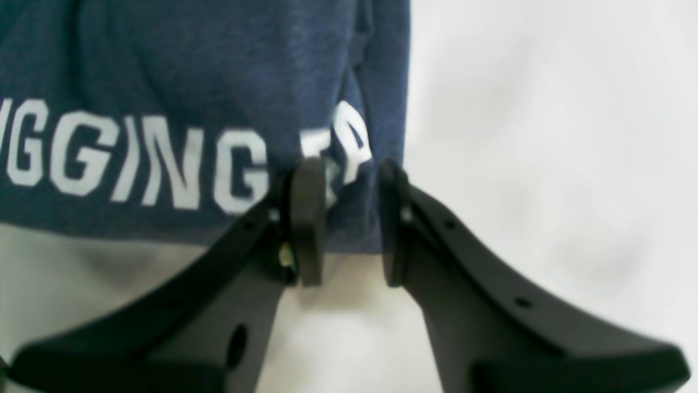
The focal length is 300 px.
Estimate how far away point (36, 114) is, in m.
0.126
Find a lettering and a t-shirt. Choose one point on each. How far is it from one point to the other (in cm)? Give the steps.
Lettering: pixel (136, 159), depth ~ 12.7 cm
T-shirt: pixel (163, 65), depth ~ 13.3 cm
Offset in the image plane ~ 4.4 cm
Depth offset = 13.3 - 12.7 = 0.6 cm
Distance = sqrt(offset in the image plane**2 + depth offset**2) = sqrt(4.4**2 + 0.6**2) = 4.4 cm
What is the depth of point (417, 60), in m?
0.145
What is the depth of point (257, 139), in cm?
12.4
